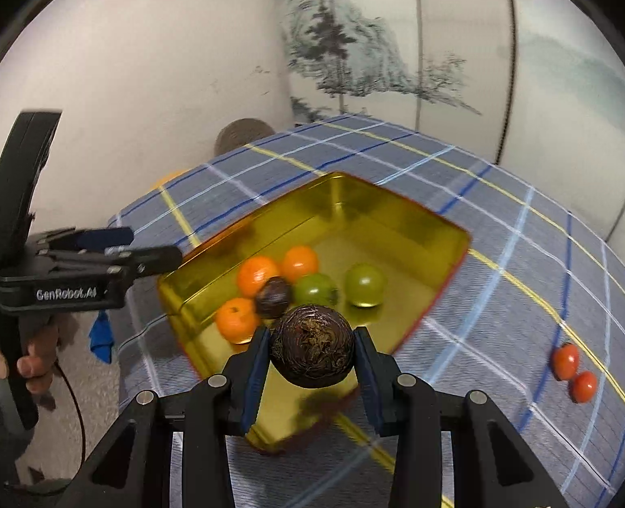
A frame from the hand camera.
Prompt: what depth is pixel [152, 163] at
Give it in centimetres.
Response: Estimated at 125.4cm.

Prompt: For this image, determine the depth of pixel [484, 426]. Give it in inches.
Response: Pixel [484, 426] sits about 1.8in away.

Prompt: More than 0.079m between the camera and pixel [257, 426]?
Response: yes

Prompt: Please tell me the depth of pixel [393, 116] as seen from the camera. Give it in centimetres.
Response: I'd estimate 106.8cm.

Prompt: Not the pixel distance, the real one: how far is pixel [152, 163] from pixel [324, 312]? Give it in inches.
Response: Looks like 64.6in.

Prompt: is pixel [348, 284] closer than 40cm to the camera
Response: yes

